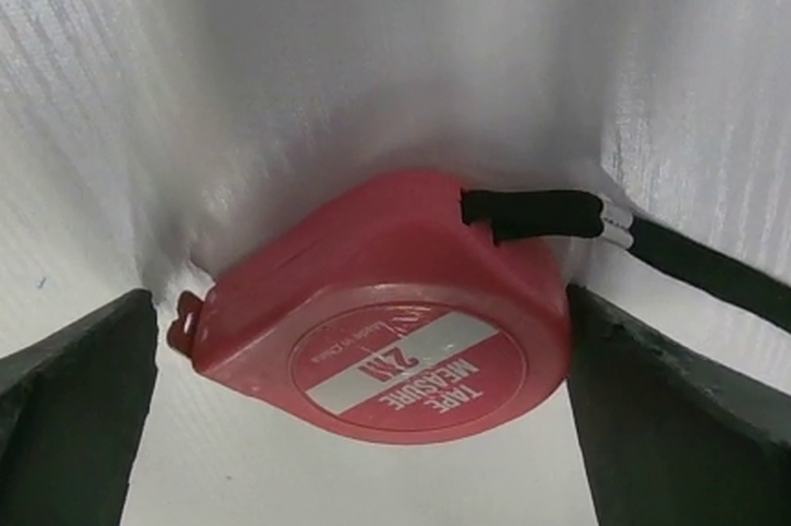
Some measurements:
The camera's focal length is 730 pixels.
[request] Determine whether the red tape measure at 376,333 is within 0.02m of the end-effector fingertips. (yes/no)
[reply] No
